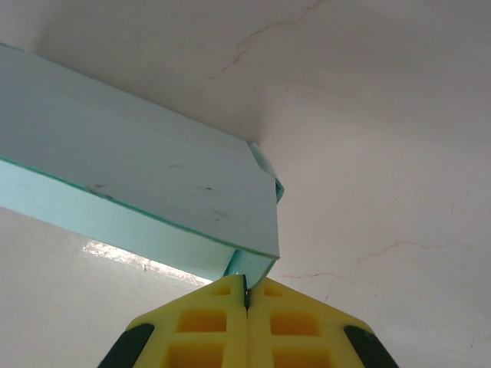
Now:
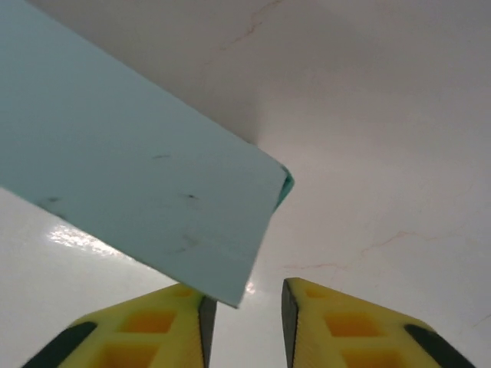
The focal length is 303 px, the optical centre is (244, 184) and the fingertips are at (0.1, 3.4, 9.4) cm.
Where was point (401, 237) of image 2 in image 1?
[397, 246]
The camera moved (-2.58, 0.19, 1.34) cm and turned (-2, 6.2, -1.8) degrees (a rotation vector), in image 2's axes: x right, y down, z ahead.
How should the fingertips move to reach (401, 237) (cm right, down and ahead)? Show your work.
Match in image 1: (397, 246)
Lens distortion: small
Corrected for the turn = (397, 246) rotated by (2, -6.2, 1.8) degrees = (355, 236)
Parallax in x = 355 - 401 = -46 px
Pixels from centre = 355 - 244 = 111 px
Depth = (focal length × move right - pixels from centre × move ahead) / parallax = (303 × (-2.58) - 111 × 1.34) / (-46) = (-781.74 - 148.74) / (-46) = -930.48 / (-46) = 20.2 cm
Right of the camera = (x - centre x) × depth / focal length = (401 - 244) × 20.2 / 303 = 10.5 cm
Down from the camera = (y - centre y) × depth / focal length = (237 - 184) × 20.2 / 303 = 3.5 cm
Offset = (right, down, depth) - fingertips = (10.5, 3.5, 20.2) - (0.1, 3.4, 9.4) = (10.4, 0.1, 10.8) cm
Between the fingers? no
